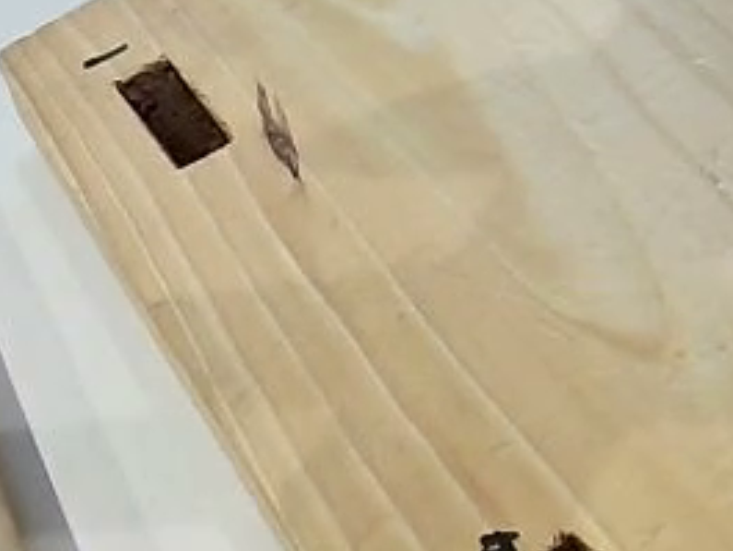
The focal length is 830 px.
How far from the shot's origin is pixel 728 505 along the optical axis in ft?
0.354

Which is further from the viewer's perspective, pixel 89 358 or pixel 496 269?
pixel 89 358

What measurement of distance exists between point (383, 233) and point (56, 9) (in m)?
0.171

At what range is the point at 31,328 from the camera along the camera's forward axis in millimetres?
192

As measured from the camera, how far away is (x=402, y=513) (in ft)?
0.383

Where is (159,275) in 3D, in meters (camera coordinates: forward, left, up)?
(0.157, 0.038, 0.000)

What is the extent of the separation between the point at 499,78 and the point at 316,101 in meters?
0.036

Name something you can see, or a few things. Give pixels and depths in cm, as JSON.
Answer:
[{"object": "board", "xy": [670, 250], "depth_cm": 13.6}]

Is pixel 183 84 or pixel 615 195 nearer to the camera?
pixel 615 195

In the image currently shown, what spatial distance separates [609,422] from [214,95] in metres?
0.110

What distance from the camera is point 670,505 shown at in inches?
4.31

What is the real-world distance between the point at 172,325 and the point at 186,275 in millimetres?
11

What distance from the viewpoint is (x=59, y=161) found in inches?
7.28

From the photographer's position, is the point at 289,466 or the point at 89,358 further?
the point at 89,358

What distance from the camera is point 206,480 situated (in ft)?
0.512

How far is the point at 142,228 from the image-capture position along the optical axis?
16.5 cm

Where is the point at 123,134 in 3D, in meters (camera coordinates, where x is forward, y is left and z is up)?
(0.184, 0.050, 0.028)

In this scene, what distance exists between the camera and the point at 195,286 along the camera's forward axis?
152 millimetres
